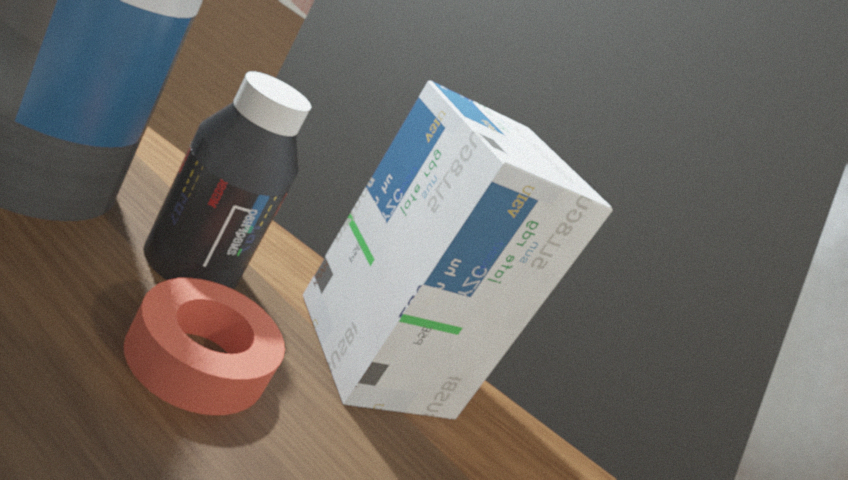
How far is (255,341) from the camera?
28.0 cm

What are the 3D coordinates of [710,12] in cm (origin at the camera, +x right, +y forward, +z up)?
(22.0, 53.7, 17.5)

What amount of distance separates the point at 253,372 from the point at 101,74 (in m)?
0.133

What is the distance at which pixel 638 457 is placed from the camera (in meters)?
0.630

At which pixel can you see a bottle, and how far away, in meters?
(229, 185), 0.295 meters

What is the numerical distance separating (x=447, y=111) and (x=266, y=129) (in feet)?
0.254

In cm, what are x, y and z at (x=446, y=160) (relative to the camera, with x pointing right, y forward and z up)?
(0.9, 29.1, 3.3)

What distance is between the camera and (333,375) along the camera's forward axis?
0.320 metres

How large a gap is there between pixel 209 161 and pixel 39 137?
0.067 metres

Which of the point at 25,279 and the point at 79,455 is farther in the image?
the point at 25,279

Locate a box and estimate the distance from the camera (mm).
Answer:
[446,257], 279 mm

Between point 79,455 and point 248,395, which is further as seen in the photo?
point 248,395

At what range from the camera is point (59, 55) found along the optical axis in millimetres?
269

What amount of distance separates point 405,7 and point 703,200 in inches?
11.87

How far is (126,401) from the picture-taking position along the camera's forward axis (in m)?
0.245

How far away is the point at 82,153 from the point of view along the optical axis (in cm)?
29.5

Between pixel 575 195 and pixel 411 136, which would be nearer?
pixel 575 195

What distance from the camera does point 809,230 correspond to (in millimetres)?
546

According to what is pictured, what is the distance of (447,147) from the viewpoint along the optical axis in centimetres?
29.3
